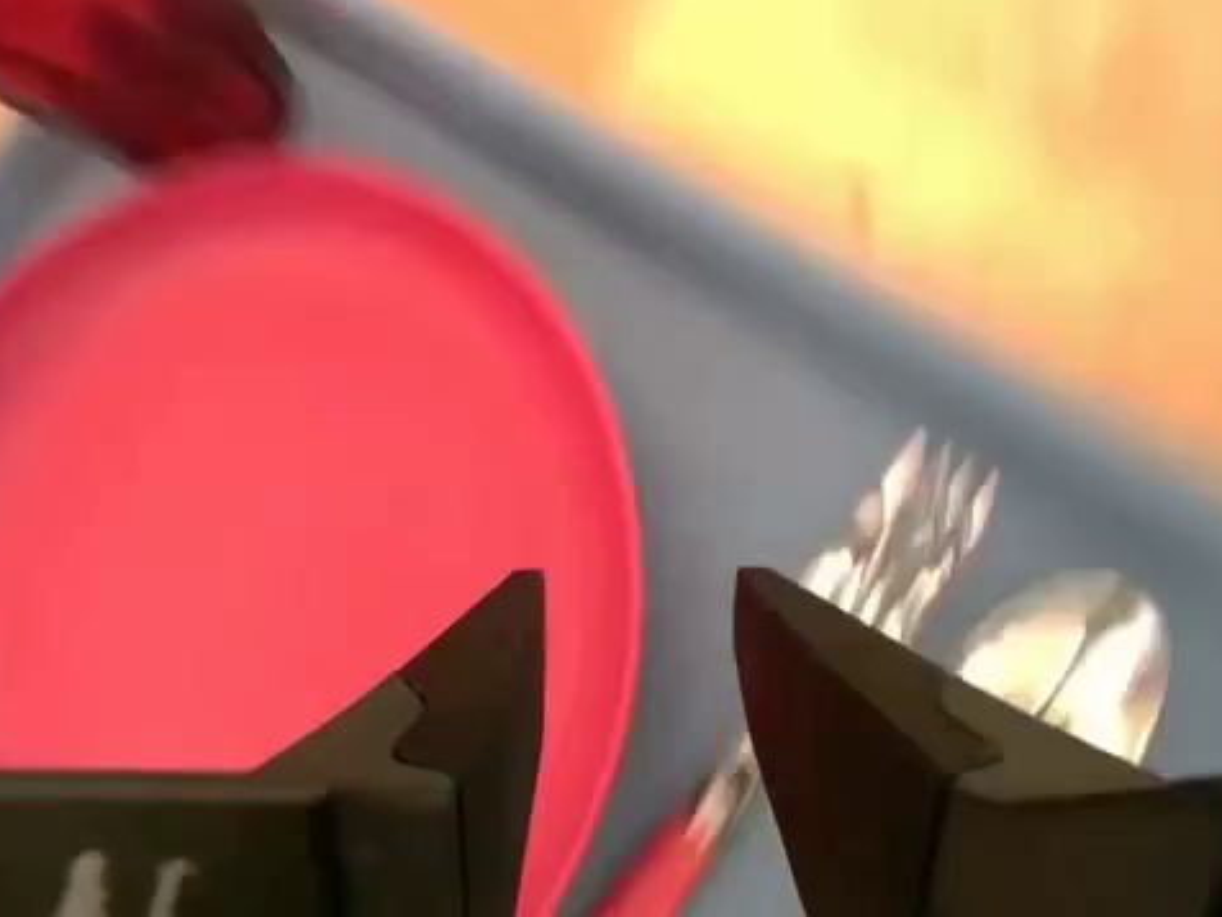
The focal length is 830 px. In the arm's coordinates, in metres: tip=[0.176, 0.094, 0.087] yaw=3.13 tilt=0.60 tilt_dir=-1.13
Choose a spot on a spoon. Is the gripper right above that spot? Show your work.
Spoon: pixel (1069, 653)
Going straight down, the gripper lands at: (706, 601)
Gap right in the picture ≈ 0.073 m
Gap up in the picture ≈ -0.010 m
Picture right, in the arm's axes = (cos(yaw), sin(yaw)) = (cos(3.13), sin(3.13)) = (-1.000, 0.012)
Picture up, in the arm's axes = (-sin(yaw), cos(yaw)) = (-0.012, -1.000)
Move = gap right × picture right + gap up × picture up = 0.073 × (-1.000, 0.012) + (-0.010) × (-0.012, -1.000) = (-0.073, 0.011) m
New position = tip + move = (0.176, 0.094) + (-0.073, 0.011) = (0.103, 0.105) m
Length of the move = √((-0.073)² + 0.011²) = 0.074 m
Lined up (within 0.02 m)? 0.074 ≥ 0.02, so no
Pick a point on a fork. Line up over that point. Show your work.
Fork: pixel (910, 538)
Going straight down, the gripper lands at: (706, 601)
Gap right in the picture ≈ 0.045 m
Gap up in the picture ≈ 0.015 m
Picture right, in the arm's axes = (cos(yaw), sin(yaw)) = (cos(3.13), sin(3.13)) = (-1.000, 0.012)
Picture up, in the arm's axes = (-sin(yaw), cos(yaw)) = (-0.012, -1.000)
Move = gap right × picture right + gap up × picture up = 0.045 × (-1.000, 0.012) + 0.015 × (-0.012, -1.000) = (-0.045, -0.014) m
New position = tip + move = (0.176, 0.094) + (-0.045, -0.014) = (0.131, 0.080) m
Length of the move = √((-0.045)² + (-0.014)²) = 0.047 m
Already lined up (within 0.02 m)? 0.047 ≥ 0.02, so no
